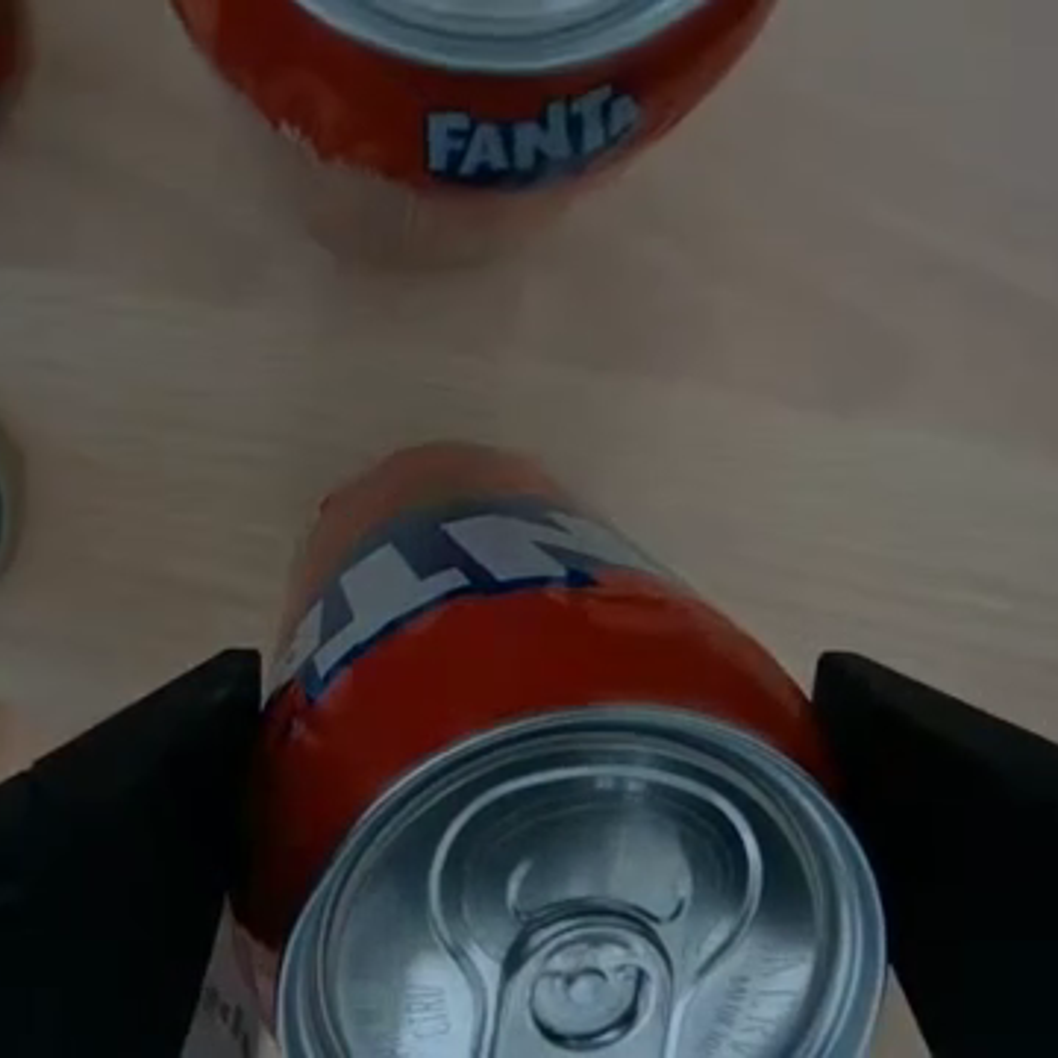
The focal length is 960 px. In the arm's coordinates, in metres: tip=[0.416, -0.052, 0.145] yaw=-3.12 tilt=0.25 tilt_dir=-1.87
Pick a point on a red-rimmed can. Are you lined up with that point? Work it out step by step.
Red-rimmed can: at (542, 759)
Where the gripper would land: (540, 703)
Error right in the picture ≈ -0.005 m
Error up in the picture ≈ 0.004 m
Picture right, in the arm's axes = (cos(yaw), sin(yaw)) = (cos(-3.12), sin(-3.12)) = (-1.000, -0.022)
Picture up, in the arm's axes = (-sin(yaw), cos(yaw)) = (0.022, -1.000)
Move = error right × picture right + error up × picture up = -0.005 × (-1.000, -0.022) + 0.004 × (0.022, -1.000) = (0.005, -0.004) m
Target = tip + move = (0.416, -0.052) + (0.005, -0.004) = (0.421, -0.056) m
Distance to move = √(0.005² + (-0.004)²) = 0.006 m
Lined up (within 0.02 m)? 0.006 < 0.02, so yes
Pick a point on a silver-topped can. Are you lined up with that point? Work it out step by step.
Silver-topped can: at (601, 894)
Where the gripper would land: (540, 703)
Error right in the picture ≈ 0.001 m
Error up in the picture ≈ -0.009 m
Picture right, in the arm's axes = (cos(yaw), sin(yaw)) = (cos(-3.12), sin(-3.12)) = (-1.000, -0.022)
Picture up, in the arm's axes = (-sin(yaw), cos(yaw)) = (0.022, -1.000)
Move = error right × picture right + error up × picture up = 0.001 × (-1.000, -0.022) + (-0.009) × (0.022, -1.000) = (-0.001, 0.009) m
Target = tip + move = (0.416, -0.052) + (-0.001, 0.009) = (0.415, -0.043) m
Distance to move = √((-0.001)² + 0.009²) = 0.009 m
Lined up (within 0.02 m)? 0.009 < 0.02, so yes
